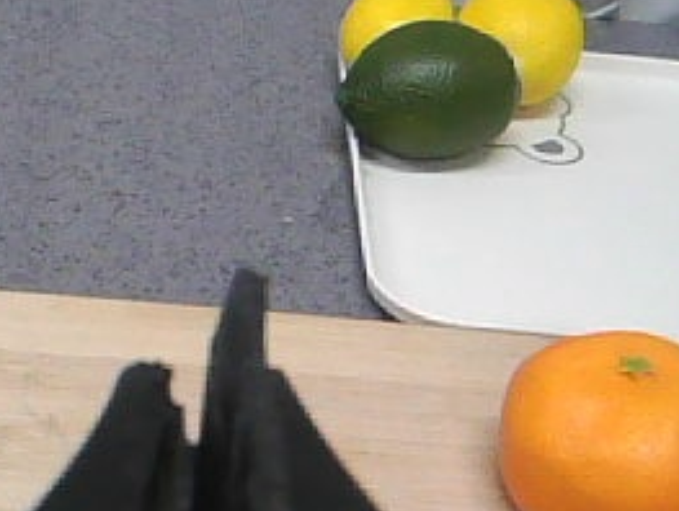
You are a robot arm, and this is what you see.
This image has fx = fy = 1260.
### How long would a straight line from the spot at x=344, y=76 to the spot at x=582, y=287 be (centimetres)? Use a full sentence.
The Euclidean distance from the spot at x=344, y=76 to the spot at x=582, y=287 measures 19.0 cm.

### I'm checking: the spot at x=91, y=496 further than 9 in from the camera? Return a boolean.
false

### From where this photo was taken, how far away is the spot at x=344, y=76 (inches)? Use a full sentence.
From the lens, the spot at x=344, y=76 is about 26.5 in away.

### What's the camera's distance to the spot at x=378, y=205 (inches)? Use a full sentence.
Along the camera's viewing axis, the spot at x=378, y=205 is 22.9 in out.

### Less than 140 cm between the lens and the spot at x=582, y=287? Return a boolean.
true

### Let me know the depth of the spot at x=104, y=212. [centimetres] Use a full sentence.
Along the camera's viewing axis, the spot at x=104, y=212 is 54.8 cm out.

